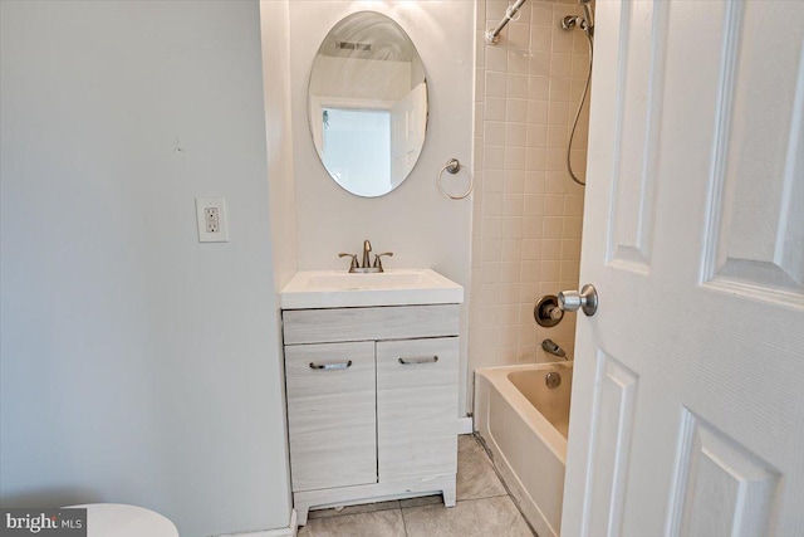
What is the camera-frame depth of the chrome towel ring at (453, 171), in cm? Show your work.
Opposite edges: (455, 157), (455, 200)
True span across the view ≈ 20.5 cm
Apparent span = 200 - 157 = 43 px
Focal length ≈ 360 px
Depth = focal length × true span / apparent span = 360 × 20.5 / 43 = 171.6 cm
